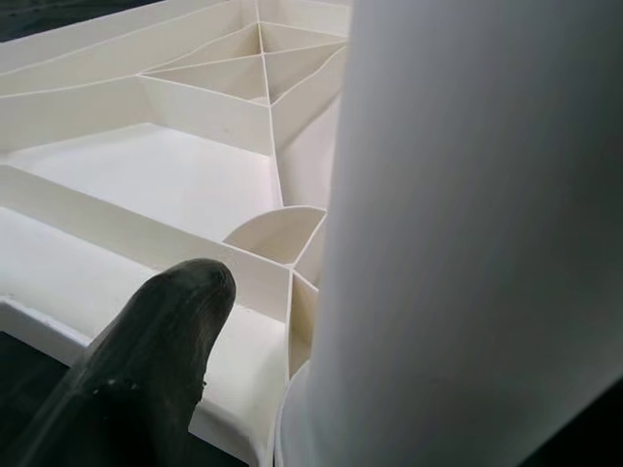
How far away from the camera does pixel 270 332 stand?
0.137 meters

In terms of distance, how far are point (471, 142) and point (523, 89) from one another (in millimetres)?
11

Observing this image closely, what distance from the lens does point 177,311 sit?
7.0cm

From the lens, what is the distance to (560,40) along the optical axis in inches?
2.12

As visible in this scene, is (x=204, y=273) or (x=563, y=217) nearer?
(x=563, y=217)

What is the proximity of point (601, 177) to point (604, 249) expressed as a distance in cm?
1.1

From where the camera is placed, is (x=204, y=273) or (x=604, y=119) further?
(x=204, y=273)

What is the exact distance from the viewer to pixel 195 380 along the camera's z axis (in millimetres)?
69

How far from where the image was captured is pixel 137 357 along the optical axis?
60 millimetres

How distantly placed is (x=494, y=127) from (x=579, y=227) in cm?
1.9

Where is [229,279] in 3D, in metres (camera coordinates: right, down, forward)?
(-0.020, 0.012, 0.094)

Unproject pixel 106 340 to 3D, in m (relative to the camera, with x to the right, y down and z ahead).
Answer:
(-0.033, 0.018, 0.063)

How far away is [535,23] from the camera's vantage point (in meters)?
0.070

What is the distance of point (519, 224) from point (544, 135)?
0.043ft

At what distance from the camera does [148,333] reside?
63mm

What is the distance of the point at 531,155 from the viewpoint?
56mm

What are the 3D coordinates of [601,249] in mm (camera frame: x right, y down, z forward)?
(42, 3, 57)

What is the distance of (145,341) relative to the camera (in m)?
0.062
